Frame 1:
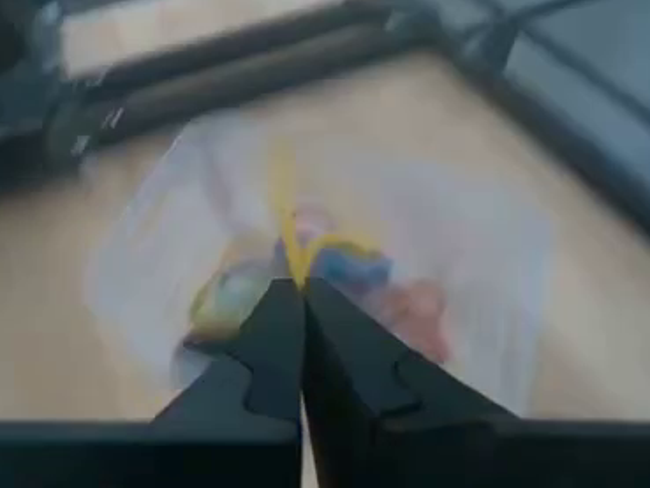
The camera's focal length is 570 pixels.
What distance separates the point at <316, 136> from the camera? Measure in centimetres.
43.3

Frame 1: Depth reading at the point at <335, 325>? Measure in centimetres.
8.8

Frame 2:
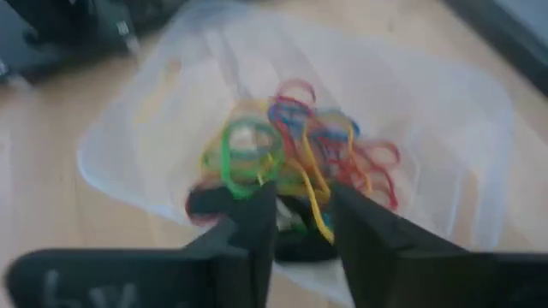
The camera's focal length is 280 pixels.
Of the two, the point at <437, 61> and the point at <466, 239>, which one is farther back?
point at <437, 61>

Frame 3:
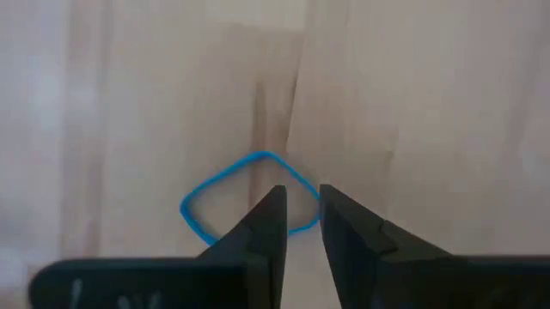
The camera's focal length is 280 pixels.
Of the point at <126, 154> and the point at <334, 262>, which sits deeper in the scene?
point at <126, 154>

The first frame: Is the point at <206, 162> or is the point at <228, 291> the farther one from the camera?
point at <206, 162>

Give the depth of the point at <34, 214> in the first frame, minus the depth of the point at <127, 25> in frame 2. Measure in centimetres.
10.7

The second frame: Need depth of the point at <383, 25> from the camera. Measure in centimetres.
27.3

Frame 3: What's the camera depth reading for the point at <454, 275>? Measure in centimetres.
3.9

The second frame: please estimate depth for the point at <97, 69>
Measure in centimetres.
26.3

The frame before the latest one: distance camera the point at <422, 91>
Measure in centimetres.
23.9

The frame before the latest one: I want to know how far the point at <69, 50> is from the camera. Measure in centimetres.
24.9

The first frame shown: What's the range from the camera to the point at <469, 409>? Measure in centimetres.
6.6

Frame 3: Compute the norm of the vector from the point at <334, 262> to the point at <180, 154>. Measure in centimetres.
8.8

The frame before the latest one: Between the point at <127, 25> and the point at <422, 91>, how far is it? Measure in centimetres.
27.5

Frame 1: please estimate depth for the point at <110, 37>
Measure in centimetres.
48.5

